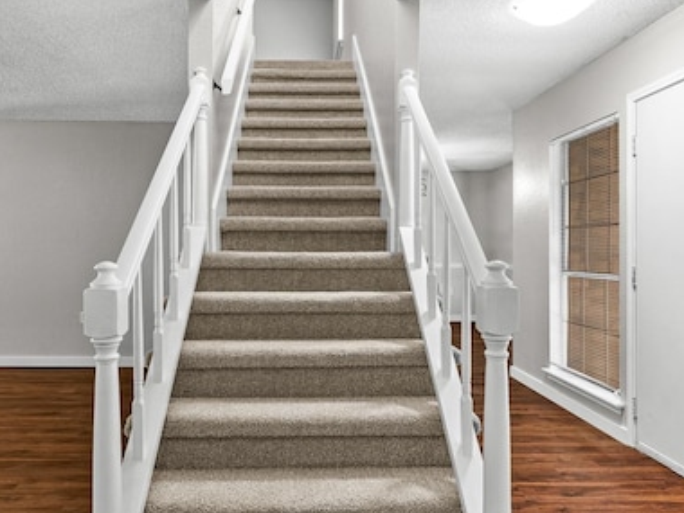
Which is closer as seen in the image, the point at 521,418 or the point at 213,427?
the point at 213,427

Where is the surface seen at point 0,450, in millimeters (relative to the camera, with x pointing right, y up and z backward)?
(-1871, -1064, -3140)

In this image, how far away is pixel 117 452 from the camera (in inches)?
58.1

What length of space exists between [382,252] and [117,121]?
362cm

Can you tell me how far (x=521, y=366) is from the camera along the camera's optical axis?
16.8 ft

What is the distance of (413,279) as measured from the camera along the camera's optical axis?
102 inches

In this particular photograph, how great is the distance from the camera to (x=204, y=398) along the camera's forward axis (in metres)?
2.19

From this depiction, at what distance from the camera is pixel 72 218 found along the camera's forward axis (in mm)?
5367

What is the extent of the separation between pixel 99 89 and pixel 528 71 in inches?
125

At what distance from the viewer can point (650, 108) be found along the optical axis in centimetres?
318

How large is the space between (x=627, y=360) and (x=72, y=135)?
4.87 m

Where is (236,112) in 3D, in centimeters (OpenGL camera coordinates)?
(-67, 91, -367)

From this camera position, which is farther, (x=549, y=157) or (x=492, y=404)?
(x=549, y=157)

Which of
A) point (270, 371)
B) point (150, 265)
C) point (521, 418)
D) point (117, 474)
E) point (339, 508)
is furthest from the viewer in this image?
point (150, 265)

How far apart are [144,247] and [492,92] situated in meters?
3.61

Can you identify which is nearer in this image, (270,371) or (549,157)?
(270,371)

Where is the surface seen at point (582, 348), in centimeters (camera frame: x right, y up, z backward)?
(164, -63, -414)

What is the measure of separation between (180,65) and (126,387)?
92.0 inches

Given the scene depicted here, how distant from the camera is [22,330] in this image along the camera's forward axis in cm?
529

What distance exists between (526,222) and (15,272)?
4605 millimetres

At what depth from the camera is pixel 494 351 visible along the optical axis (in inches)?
61.8

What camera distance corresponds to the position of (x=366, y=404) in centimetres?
215

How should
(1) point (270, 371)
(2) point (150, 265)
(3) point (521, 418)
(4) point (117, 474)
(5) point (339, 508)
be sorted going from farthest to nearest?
(2) point (150, 265) → (3) point (521, 418) → (1) point (270, 371) → (5) point (339, 508) → (4) point (117, 474)
